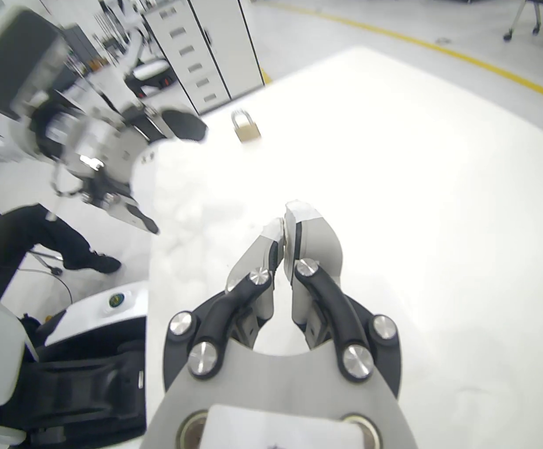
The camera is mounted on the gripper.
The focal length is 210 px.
1. Give me the range from the camera to the spot at column 161, row 206.
a) 57.1 cm b) 39.6 cm
b
2. How far would I have to move to get from the spot at column 161, row 206 to the spot at column 369, row 6 in a straight line?
a) 484.3 cm b) 335.0 cm
a
3. How far does the spot at column 278, row 329 lie from the point of view of this shot?
a) 21.8 cm b) 12.7 cm c) 7.4 cm d) 37.4 cm
a
4. I'd like the distance from the camera to the spot at column 81, row 207.
a) 195.1 cm b) 133.8 cm
a
5. Distance of the spot at column 129, row 417 from camera < 100 cm?
a) Yes b) No
a
6. Give the depth of the spot at column 369, row 6 relative to the camera.
a) 187.7 cm b) 114.2 cm c) 506.6 cm d) 308.3 cm
d
7. How far is the spot at column 108, row 139 away from the spot at column 278, row 329?
a) 26.6 cm b) 8.3 cm c) 14.9 cm d) 47.7 cm
a
